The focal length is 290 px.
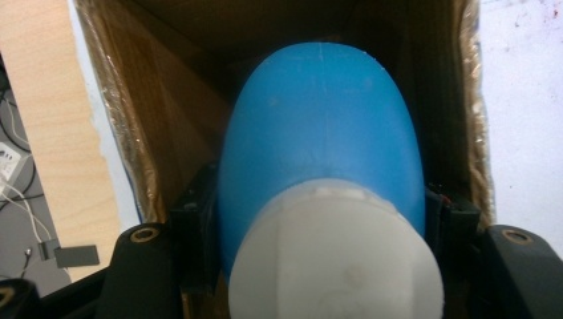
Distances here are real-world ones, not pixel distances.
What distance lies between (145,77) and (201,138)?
0.04 m

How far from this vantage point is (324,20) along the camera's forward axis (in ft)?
0.57

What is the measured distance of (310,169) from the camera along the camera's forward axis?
6.4 cm

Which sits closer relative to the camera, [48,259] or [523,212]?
[523,212]

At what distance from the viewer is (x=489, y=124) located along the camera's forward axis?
23.1 centimetres

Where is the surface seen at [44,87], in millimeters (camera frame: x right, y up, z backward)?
(-224, 69, -269)

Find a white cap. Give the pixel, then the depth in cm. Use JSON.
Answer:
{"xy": [336, 259], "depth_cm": 5.0}

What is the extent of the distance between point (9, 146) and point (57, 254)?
0.450ft

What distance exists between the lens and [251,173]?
0.225 feet

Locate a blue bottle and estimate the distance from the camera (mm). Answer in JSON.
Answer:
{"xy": [321, 125], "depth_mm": 66}

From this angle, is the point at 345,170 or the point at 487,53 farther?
the point at 487,53

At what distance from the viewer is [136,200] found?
0.267 ft

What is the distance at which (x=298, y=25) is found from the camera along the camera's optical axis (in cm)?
17.3

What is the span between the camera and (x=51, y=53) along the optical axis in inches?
10.36

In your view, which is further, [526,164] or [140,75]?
[526,164]

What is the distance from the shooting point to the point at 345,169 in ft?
0.21

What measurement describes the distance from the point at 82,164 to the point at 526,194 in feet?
1.30

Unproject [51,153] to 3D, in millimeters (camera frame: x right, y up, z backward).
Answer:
(-225, 6, -279)

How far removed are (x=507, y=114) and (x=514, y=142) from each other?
0.02m
